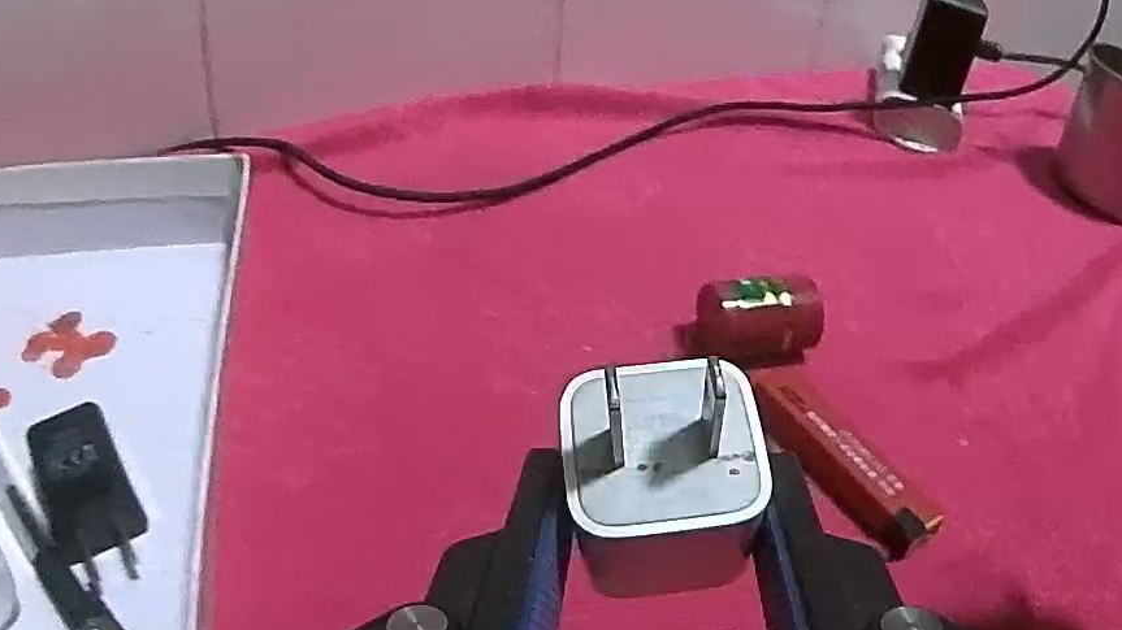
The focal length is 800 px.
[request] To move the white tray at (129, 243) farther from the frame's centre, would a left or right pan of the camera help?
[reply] right
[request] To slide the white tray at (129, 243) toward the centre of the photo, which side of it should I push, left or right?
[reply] left
